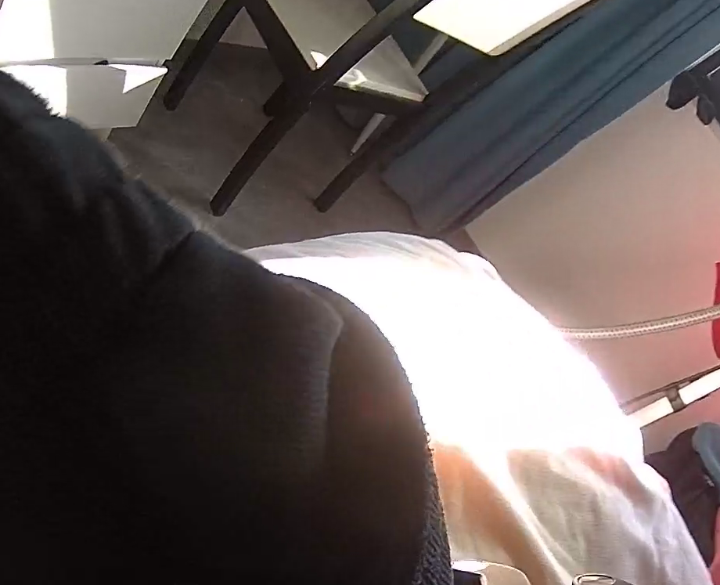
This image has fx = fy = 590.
**Question:** What's the depth to the spot at pixel x=235, y=113 in mm? Use a full sentence.
**Answer:** From the look of it, the spot at pixel x=235, y=113 is 1525 millimetres from the camera.

**Question:** Would you say the spot at pixel x=531, y=359 or the spot at pixel x=446, y=413 is farther from the camera? Use a full sentence.
**Answer:** Comparing the spot at pixel x=531, y=359 with the spot at pixel x=446, y=413, the object at greater depth is the spot at pixel x=531, y=359.

**Question:** What is the true 3D distance from the spot at pixel x=235, y=113 to the spot at pixel x=446, y=413 in mm? Use a full sentence.
**Answer:** distance from the spot at pixel x=235, y=113 to the spot at pixel x=446, y=413 is roughly 1394 millimetres

**Question:** Report the point-to-point distance between the spot at pixel x=531, y=359 and the spot at pixel x=163, y=151. [mm] Use a full sentence.
**Answer:** The spot at pixel x=163, y=151 lies at a distance from the spot at pixel x=531, y=359 of about 1147 millimetres.

**Question:** Depth reading at the spot at pixel x=693, y=224 in mm? Use a full sentence.
**Answer:** The spot at pixel x=693, y=224 is at a depth of 1323 millimetres.

